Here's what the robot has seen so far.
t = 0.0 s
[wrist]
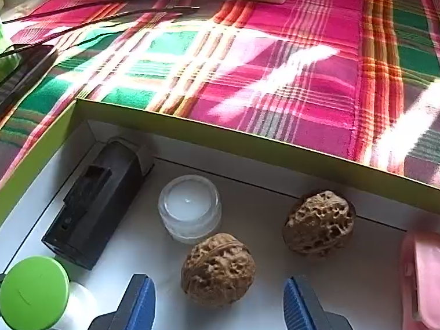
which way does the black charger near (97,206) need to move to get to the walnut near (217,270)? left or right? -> right
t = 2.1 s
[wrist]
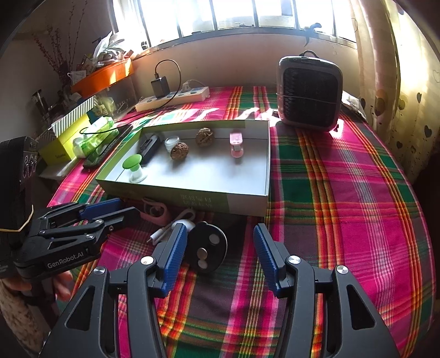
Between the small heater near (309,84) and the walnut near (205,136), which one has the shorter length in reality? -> the walnut
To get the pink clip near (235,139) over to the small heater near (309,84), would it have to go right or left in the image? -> right
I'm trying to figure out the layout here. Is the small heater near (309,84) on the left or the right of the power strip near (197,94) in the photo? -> right
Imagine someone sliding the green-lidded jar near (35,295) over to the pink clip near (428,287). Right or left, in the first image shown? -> right
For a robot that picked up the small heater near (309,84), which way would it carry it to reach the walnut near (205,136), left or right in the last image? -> left
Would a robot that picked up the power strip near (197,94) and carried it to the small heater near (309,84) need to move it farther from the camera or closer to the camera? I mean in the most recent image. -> closer
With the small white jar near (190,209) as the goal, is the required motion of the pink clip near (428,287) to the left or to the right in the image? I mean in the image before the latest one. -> left
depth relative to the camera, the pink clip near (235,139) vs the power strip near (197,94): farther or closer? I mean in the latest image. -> closer
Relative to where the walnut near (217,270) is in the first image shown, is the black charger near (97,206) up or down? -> up
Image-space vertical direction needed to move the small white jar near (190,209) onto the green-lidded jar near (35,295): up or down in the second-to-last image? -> down
